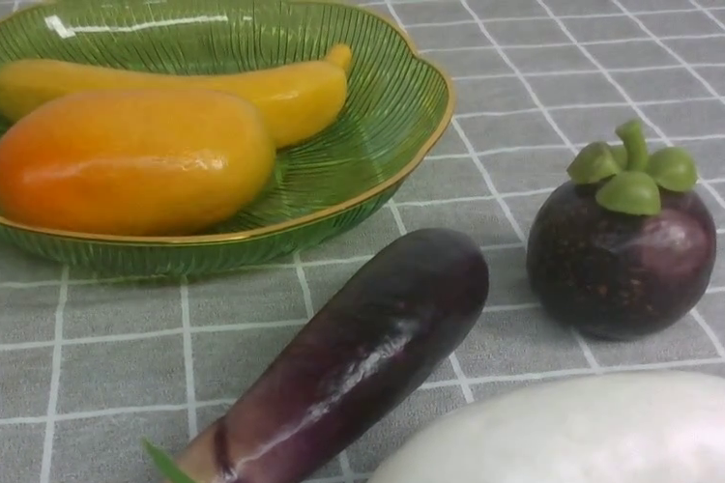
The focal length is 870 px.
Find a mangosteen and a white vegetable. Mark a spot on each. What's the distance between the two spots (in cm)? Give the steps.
Mangosteen: at (621, 252), depth ≈ 29.6 cm
White vegetable: at (591, 447), depth ≈ 21.7 cm
Offset across the image ≈ 7.1 cm
Depth offset = 29.6 - 21.7 = 7.9 cm
Straight-line distance = √(offset across the image² + depth offset²) = √(7.1² + 7.9²) = 10.6 cm
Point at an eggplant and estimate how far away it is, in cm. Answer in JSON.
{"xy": [363, 354], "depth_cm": 27.6}
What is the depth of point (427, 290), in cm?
29.3
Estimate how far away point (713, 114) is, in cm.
45.2
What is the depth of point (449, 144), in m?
0.436
